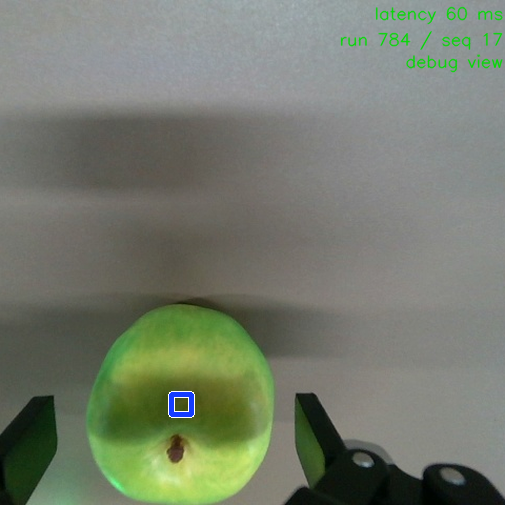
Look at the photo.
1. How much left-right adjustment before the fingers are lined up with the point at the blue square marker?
0.003 meters right
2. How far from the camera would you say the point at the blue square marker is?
0.149 meters
